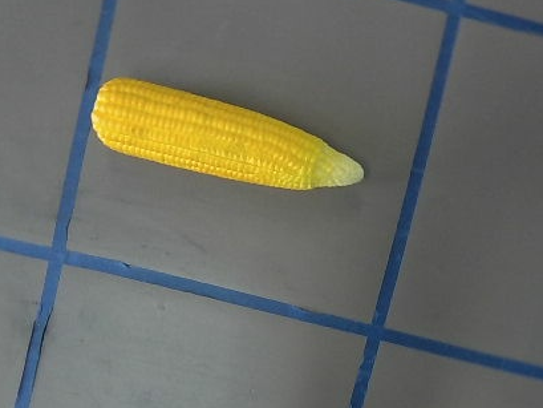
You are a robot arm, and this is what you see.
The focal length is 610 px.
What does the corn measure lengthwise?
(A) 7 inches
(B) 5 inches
A
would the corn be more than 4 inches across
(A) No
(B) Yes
A
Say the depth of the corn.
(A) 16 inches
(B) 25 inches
A
